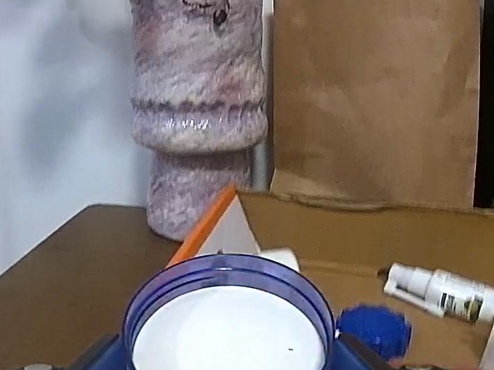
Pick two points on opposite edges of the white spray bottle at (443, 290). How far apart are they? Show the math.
Real span ≈ 3.6 cm
Edge pixels: (435, 316), (450, 272)
Apparent span = sqrt((450 - 435)^2 + (316 - 272)^2) = 46 px
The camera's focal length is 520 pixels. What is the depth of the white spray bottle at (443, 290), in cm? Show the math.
Distance from the camera = focal length * real span / apparent span = 520 * 3.6 / 46 = 40.7 cm
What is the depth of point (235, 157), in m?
0.494
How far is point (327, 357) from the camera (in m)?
0.149
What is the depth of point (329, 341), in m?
0.153
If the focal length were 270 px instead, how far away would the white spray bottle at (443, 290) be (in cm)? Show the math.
Distance from the camera = focal length * real span / apparent span = 270 * 3.6 / 46 = 21.1 cm
